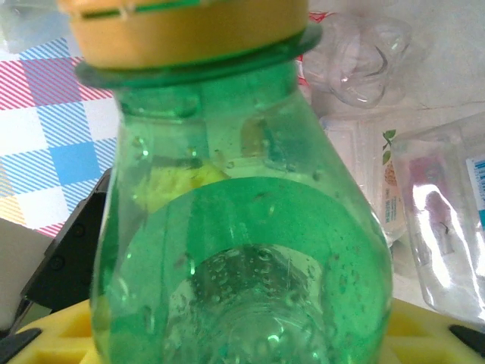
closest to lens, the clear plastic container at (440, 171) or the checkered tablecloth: the clear plastic container
